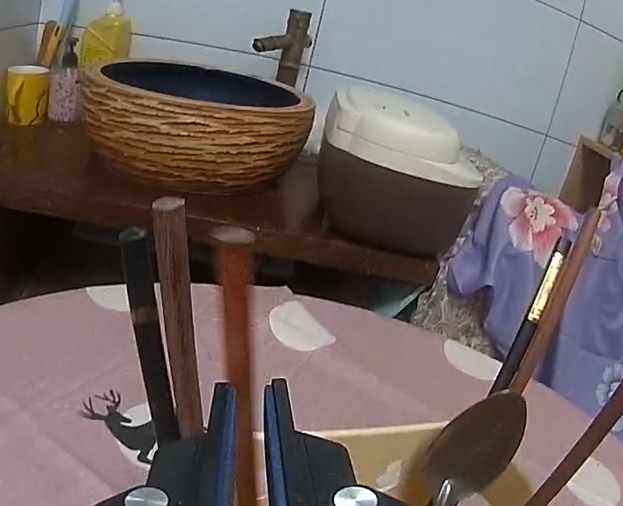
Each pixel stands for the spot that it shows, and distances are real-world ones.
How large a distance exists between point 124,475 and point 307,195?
2.012 feet

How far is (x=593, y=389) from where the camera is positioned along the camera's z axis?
851mm

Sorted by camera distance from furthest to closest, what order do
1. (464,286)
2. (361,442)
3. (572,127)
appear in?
(572,127)
(464,286)
(361,442)

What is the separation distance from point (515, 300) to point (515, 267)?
4.8cm

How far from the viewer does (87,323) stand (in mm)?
445

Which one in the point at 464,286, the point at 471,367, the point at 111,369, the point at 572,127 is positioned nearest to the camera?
the point at 111,369

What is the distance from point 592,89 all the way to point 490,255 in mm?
700

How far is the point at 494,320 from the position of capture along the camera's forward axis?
774 mm

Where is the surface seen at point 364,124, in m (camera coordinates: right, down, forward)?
(0.070, -0.165, 0.686)

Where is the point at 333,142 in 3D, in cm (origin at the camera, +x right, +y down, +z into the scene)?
(3.1, -14.9, 72.2)

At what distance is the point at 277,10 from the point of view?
102.7cm

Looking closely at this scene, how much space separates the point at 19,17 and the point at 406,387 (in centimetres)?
94.9

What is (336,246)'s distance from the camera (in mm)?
748

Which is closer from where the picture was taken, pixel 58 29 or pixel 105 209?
pixel 105 209

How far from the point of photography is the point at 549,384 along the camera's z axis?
0.757 m

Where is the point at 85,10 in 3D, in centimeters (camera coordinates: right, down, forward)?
(-45.8, -51.0, 97.2)

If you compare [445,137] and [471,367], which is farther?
[445,137]

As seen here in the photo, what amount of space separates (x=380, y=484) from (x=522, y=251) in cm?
62.9

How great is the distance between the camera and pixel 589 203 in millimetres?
1185

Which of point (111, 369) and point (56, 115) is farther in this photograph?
point (56, 115)

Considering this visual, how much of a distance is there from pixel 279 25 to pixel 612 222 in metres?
0.794

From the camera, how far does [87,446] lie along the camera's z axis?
0.330 m

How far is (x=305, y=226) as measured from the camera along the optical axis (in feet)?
2.528
